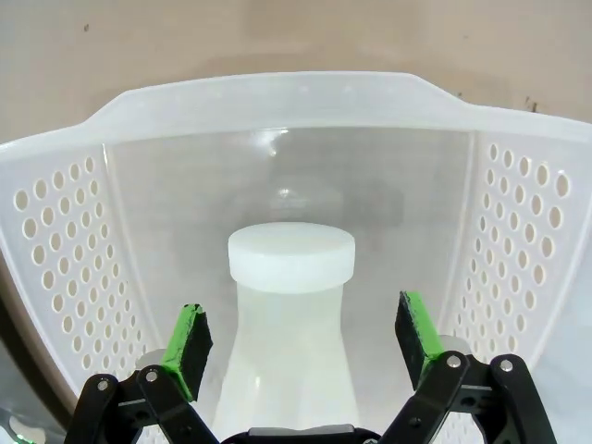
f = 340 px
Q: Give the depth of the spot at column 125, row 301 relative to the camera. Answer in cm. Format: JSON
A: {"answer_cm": 17.3}
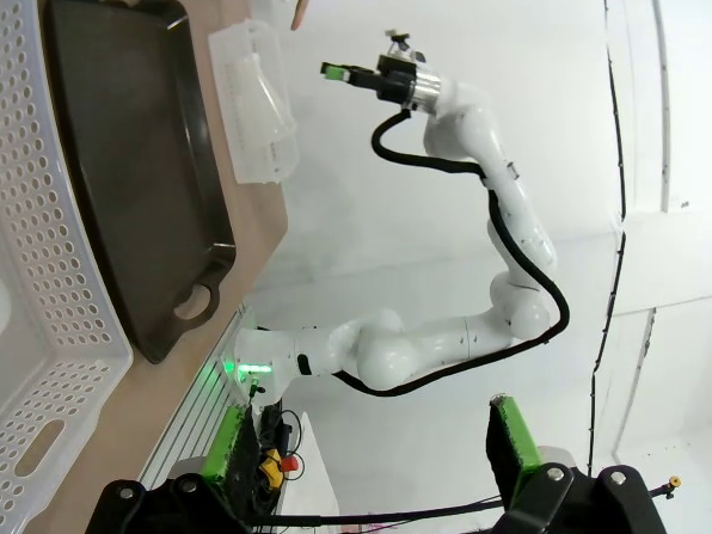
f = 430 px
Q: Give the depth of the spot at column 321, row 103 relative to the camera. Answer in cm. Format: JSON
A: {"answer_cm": 149.4}
